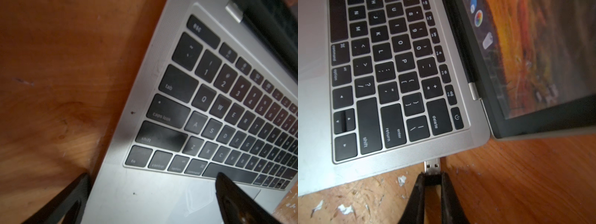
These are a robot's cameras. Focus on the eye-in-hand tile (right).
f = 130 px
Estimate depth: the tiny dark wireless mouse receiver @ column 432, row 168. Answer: 9.4 centimetres
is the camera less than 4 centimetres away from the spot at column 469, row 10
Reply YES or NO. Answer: NO
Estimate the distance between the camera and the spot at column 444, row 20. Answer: 12.3 centimetres
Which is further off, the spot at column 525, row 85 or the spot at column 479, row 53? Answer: the spot at column 479, row 53
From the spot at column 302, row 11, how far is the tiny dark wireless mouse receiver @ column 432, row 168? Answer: 18.9 centimetres
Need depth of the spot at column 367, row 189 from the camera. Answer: 9.0 centimetres
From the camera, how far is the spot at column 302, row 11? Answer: 10.7 centimetres
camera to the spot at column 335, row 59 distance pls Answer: 10.1 centimetres
